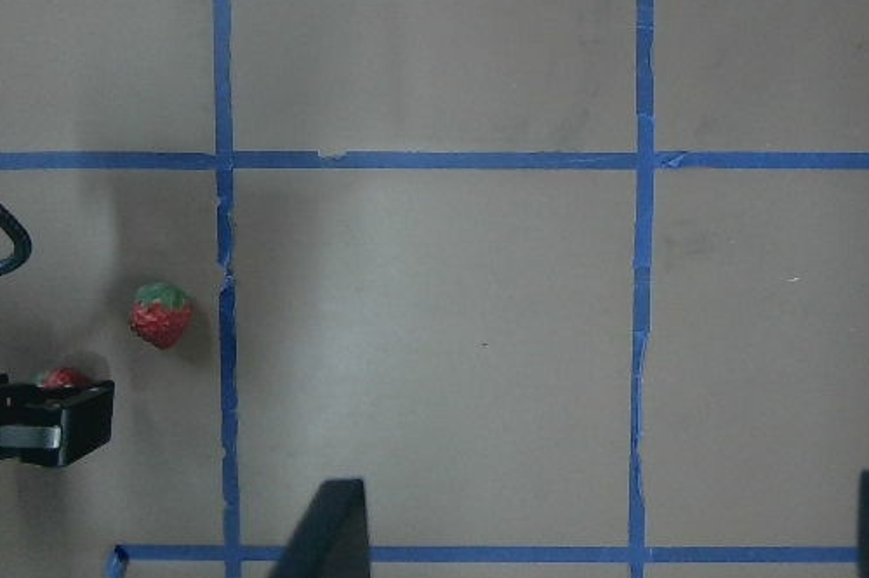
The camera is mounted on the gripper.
> Confirm or deny: the strawberry at (159, 313) is wider than 6 cm. Return JSON.
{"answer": false}
> Work out how far the strawberry at (159, 313) is from the camera's viewpoint. In centimetres, please. No need to be exact. Return JSON.
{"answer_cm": 44}
